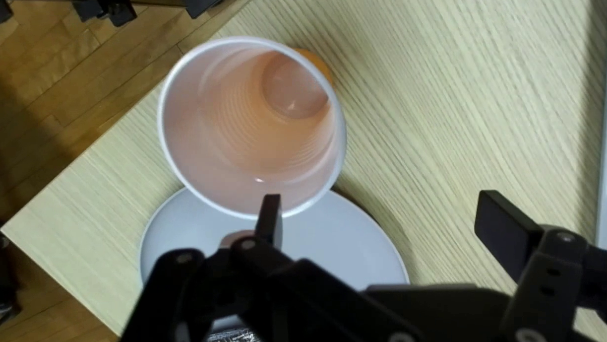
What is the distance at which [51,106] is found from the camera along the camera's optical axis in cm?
118.0

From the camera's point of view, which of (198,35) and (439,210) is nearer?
(439,210)

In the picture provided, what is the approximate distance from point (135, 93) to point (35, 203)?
81.9 centimetres

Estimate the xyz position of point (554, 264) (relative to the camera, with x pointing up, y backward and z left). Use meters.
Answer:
(-0.023, -0.090, -0.063)

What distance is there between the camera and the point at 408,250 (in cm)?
32.3

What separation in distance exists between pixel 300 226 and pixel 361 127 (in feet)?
0.345

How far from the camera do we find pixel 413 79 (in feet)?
0.860

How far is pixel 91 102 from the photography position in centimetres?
114.7

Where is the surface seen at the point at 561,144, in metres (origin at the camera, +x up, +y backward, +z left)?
(0.019, -0.263, -0.190)

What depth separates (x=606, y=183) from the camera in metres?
0.254

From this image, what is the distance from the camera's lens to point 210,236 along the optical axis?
34.8cm

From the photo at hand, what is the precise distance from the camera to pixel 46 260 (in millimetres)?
405

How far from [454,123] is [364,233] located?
0.380ft

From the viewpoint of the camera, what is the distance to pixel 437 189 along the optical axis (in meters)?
0.294

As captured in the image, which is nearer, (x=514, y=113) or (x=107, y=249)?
(x=514, y=113)

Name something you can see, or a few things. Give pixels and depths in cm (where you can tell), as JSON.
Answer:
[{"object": "plate", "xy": [333, 239], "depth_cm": 32.4}, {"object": "cup", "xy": [253, 134], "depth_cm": 24.6}, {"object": "bar", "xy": [236, 338]}]

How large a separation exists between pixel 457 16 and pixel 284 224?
0.213 metres

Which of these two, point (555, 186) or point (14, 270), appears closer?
point (555, 186)
